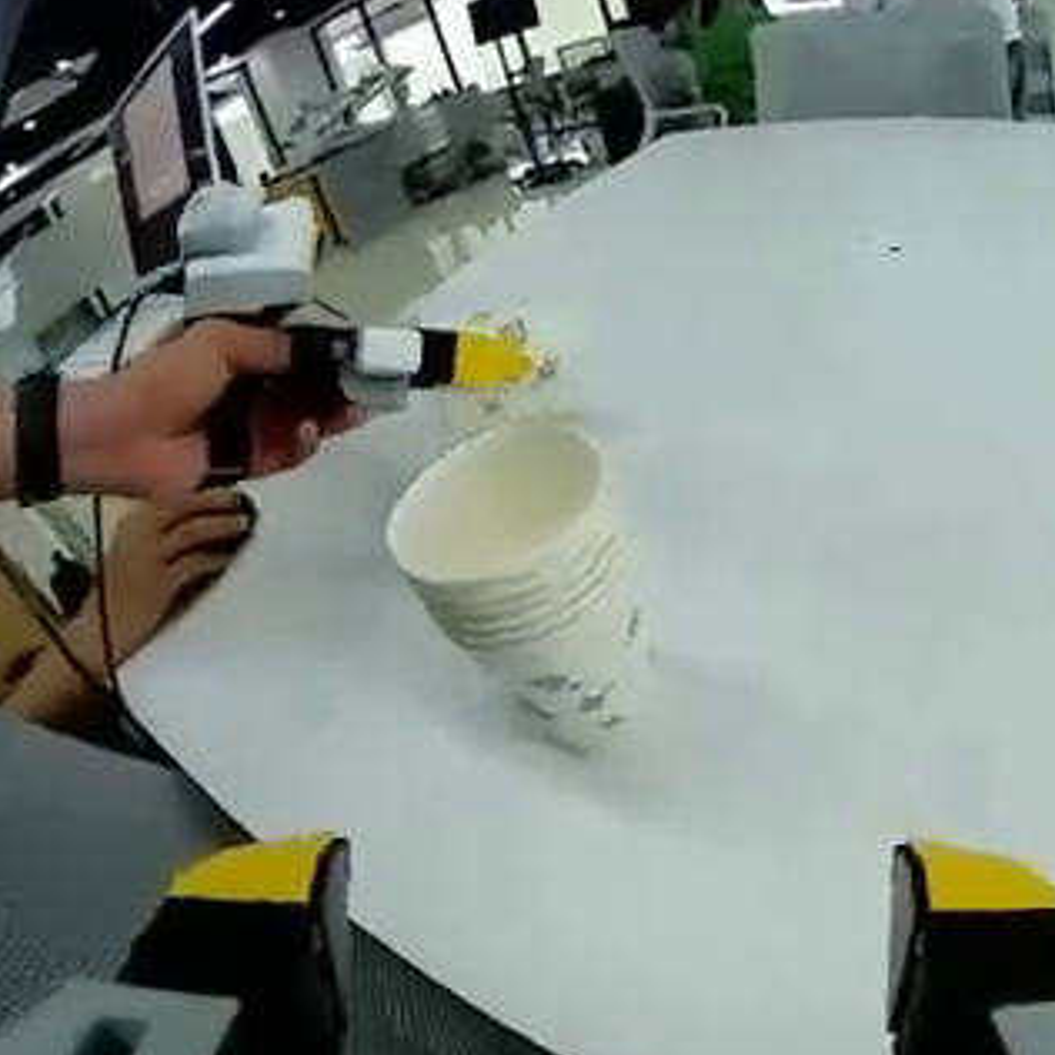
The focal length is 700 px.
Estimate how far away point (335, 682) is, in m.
0.336
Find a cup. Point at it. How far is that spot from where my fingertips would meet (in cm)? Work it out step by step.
Where the fingertips would meet: pixel (674, 797), depth ≈ 12.8 cm
Cup: pixel (549, 656), depth ≈ 22.4 cm
Ahead = object depth − fingertip depth = 22.4 − 12.8 = 9.6 cm
Right of the fingertips ≈ -3.3 cm
Down from the fingertips ≈ -0.8 cm
Total distance = √(ahead² + right² + down²) = √(9.6² + (-3.3)² + (-0.8)²) = 10.2 cm
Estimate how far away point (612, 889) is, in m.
0.221
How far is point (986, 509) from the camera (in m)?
0.303
